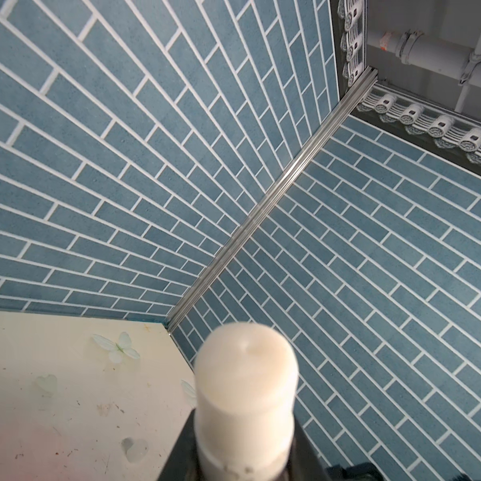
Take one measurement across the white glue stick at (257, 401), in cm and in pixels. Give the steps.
True span ~ 2.1 cm
Edges: (197, 401), (294, 401)
Apparent span = 294 - 197 = 97 px
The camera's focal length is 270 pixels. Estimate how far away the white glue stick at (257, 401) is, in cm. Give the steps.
Distance = focal length * true span / apparent span = 270 * 2.1 / 97 = 5.8 cm
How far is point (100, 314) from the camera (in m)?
0.69
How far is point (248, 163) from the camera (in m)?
0.70
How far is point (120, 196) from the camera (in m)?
0.52
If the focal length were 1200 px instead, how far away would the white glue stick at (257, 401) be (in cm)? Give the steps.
Distance = focal length * true span / apparent span = 1200 * 2.1 / 97 = 26.0 cm
